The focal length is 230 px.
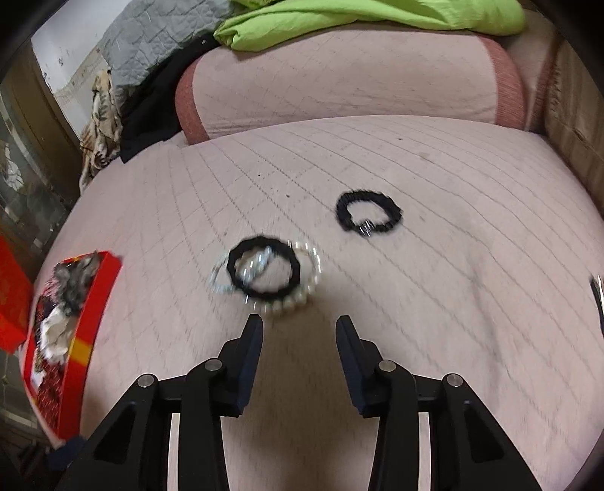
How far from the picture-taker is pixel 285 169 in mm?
268

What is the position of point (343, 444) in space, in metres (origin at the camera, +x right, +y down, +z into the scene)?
(0.027, 0.111, 0.106)

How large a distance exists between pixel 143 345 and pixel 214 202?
0.602 ft

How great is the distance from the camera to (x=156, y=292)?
0.207m

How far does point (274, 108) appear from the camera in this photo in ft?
1.242

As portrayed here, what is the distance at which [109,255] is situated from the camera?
228mm

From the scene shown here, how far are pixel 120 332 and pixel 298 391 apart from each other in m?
0.201

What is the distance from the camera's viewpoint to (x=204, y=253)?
221 mm

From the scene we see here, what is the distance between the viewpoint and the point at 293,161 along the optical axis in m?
0.273

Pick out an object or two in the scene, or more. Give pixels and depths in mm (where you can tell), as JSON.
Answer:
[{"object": "small dark clip", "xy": [598, 291]}, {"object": "white pearl bracelet", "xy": [302, 298]}, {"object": "black hair tie", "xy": [264, 266]}, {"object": "pink bolster", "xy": [339, 76], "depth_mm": 306}, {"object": "black bead bracelet", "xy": [368, 213]}, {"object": "clear bead bracelet", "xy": [219, 281]}]

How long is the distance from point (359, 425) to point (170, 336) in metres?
0.166

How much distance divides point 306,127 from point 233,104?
18.1cm

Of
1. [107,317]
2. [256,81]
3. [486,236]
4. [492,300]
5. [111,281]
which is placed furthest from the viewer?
[256,81]

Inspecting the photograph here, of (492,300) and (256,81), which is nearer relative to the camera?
(492,300)

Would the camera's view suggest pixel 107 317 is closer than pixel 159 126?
Yes

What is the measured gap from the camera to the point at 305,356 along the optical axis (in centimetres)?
14.6

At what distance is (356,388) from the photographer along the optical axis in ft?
0.218

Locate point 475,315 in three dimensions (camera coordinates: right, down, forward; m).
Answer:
(0.125, 0.039, 0.126)
